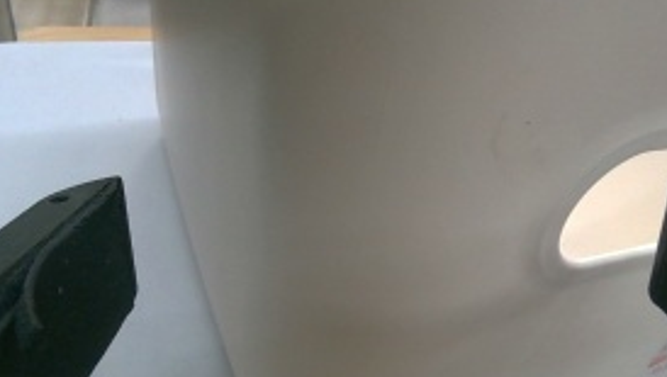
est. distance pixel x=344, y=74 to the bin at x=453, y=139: 19 mm
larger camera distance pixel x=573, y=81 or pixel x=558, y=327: pixel x=558, y=327
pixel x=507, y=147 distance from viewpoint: 83 mm
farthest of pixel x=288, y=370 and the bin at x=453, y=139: pixel x=288, y=370
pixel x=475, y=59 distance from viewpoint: 73 mm
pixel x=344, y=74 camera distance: 77 mm
